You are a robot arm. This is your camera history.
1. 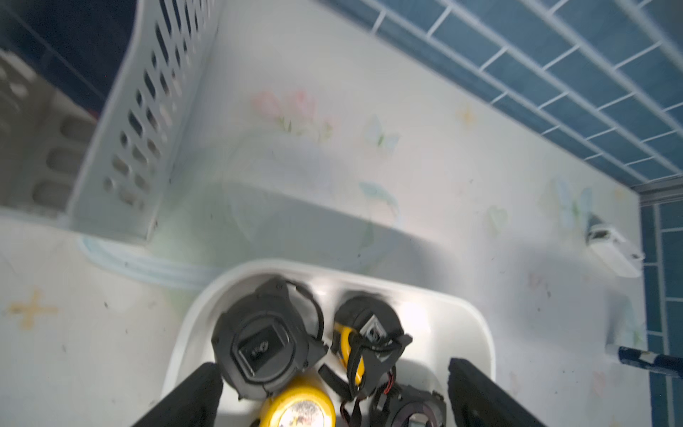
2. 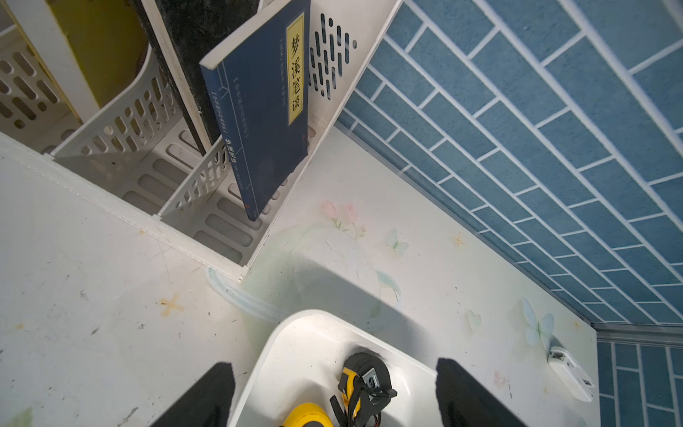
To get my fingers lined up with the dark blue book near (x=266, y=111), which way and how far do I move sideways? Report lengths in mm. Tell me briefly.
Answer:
Something like 61 millimeters to the left.
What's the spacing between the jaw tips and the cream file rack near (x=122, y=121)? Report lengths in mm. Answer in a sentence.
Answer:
That's about 276 millimeters.
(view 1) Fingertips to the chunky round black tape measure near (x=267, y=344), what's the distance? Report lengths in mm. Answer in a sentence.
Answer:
It's 90 millimeters.
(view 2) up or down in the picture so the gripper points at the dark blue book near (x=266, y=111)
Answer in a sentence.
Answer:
Go up to aim at the dark blue book near (x=266, y=111).
